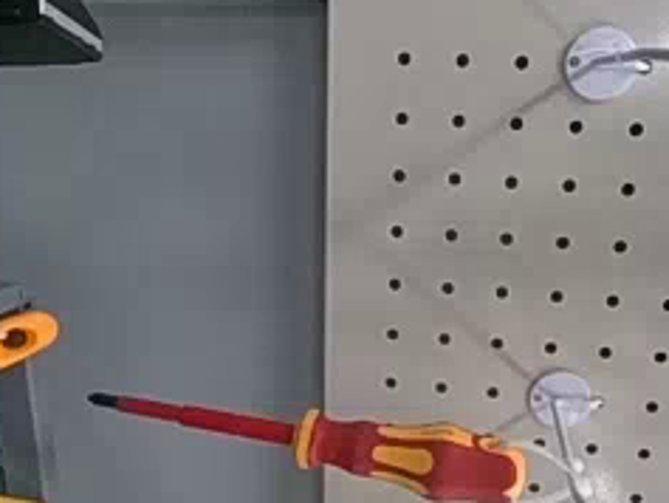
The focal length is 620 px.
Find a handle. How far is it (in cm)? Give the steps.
Position in the image: (453, 464)
Edges: (296, 447), (526, 471)
Size in the image = √((526 − 296)² + (471 − 447)²) = 231 px
True size ≈ 9.8 cm
Depth = focal length × true size / size in the image = 620 × 9.8 / 231 = 26.3 cm
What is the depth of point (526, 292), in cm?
32.6
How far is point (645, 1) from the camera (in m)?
0.283
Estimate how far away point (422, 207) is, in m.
0.321
